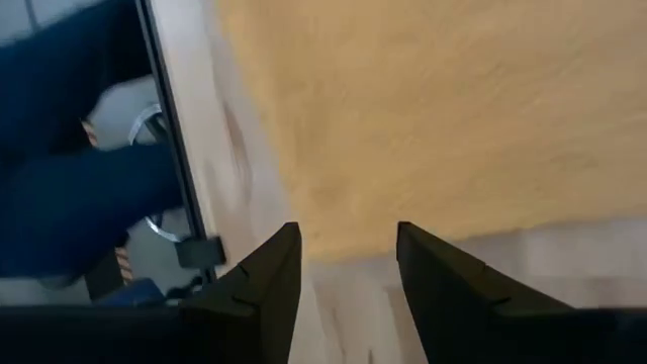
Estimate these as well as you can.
### For this image, is the camera closer to the point at x=180, y=61 or not, when compared with the point at x=17, y=43?
yes

### From this vantage point, how far off is the point at x=583, y=48? Use mm. No need to be exact. Leave out the unit.
130

### If you measured straight from the point at x=17, y=43 to the point at x=343, y=102 with a ruler, what would you get? Use mm. No need to be exact. Leave out the unit.
695

### I need to know which of the point at x=66, y=87 and the point at x=372, y=176 is farther from the camera.
point at x=66, y=87

### i need the depth for the point at x=343, y=102
Use mm. No need to be exact. Leave out the unit.
188

### how far between the point at x=372, y=176 and the point at x=66, y=87
Use mm. No need to be exact. Leave out the unit.
669

### How far is the point at x=23, y=91 from where the picture was taken? Use mm. No need to be exact. Leave out the unit.
562

